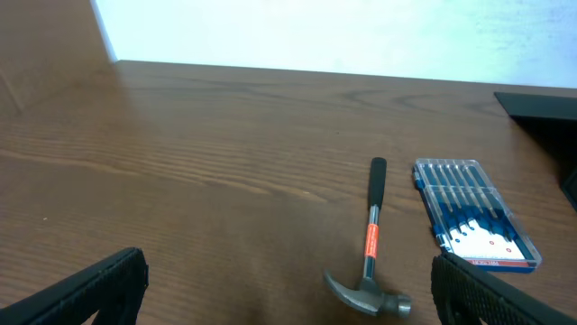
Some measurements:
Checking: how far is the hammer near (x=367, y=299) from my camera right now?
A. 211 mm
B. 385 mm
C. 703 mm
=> A.
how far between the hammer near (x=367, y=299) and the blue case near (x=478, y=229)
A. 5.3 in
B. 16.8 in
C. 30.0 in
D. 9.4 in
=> A.
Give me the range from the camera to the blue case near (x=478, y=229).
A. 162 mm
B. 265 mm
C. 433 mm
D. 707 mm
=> B.
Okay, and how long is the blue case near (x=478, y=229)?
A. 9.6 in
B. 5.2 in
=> B.
